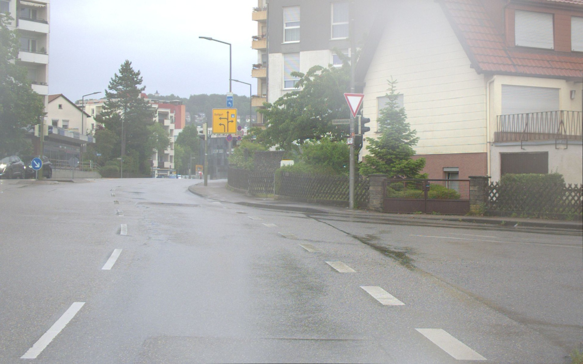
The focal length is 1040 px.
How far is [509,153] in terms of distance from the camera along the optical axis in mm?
32389

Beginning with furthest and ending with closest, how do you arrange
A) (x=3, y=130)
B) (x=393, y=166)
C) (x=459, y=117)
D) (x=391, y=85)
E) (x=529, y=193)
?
(x=3, y=130), (x=391, y=85), (x=459, y=117), (x=393, y=166), (x=529, y=193)

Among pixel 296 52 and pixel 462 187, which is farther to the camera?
pixel 296 52

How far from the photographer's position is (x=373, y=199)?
31651 mm

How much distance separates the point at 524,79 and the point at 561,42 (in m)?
2.64

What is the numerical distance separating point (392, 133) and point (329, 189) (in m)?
2.85

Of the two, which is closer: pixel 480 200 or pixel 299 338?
pixel 299 338

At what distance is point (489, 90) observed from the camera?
3283 centimetres

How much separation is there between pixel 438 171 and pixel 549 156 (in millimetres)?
5152

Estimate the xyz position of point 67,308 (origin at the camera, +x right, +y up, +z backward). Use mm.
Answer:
(-2252, -1308, -10537)

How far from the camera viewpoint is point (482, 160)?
108ft

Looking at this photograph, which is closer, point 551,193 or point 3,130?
point 551,193

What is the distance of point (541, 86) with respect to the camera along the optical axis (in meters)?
33.2

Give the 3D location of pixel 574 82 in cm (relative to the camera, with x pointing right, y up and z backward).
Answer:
(927, 308, -3383)

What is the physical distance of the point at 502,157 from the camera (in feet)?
107

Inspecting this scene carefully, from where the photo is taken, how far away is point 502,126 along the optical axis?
32565mm

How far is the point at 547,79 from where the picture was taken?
33364 mm

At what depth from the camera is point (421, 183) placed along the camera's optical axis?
32.0 m

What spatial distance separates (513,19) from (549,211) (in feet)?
26.8

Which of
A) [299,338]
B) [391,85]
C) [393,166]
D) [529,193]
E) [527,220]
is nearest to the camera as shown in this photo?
[299,338]

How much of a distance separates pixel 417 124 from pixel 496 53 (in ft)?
14.6

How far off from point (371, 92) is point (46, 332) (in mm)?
31032

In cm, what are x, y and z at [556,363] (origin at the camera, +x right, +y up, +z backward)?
(210, -144, -817)
